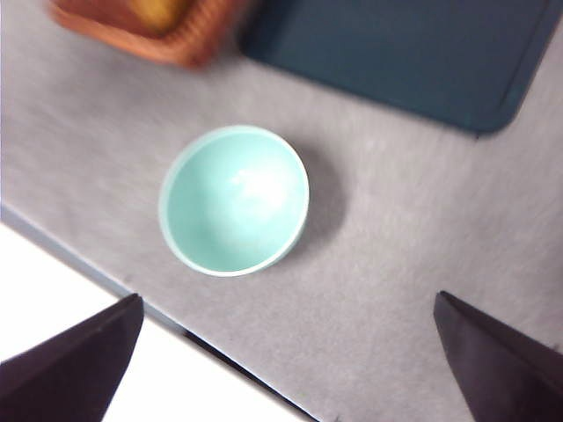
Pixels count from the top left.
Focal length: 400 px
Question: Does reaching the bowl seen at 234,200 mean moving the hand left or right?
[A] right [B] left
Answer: [B]

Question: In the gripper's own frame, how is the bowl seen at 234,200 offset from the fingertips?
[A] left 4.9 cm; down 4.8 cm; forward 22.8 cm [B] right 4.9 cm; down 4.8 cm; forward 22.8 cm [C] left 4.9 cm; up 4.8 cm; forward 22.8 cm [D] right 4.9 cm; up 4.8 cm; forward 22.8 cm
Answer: [A]

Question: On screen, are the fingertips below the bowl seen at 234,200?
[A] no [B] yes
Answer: [B]

